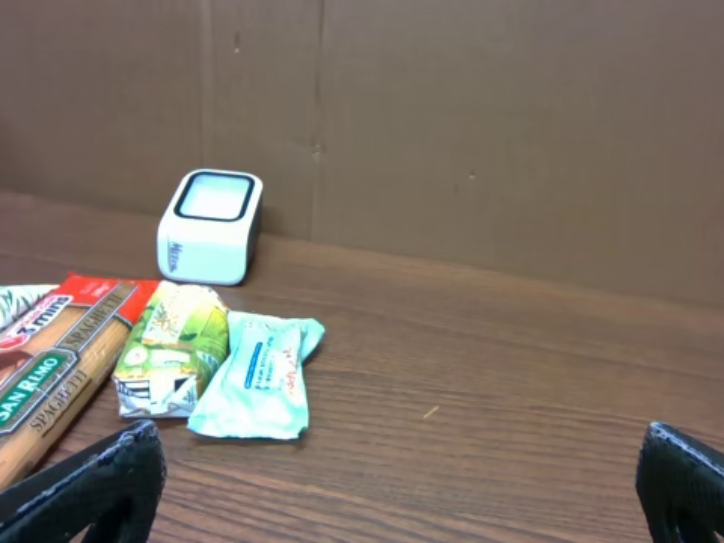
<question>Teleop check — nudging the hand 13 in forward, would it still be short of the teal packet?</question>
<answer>No.</answer>
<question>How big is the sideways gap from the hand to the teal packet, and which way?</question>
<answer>3.9 in left to line up with the teal packet.</answer>
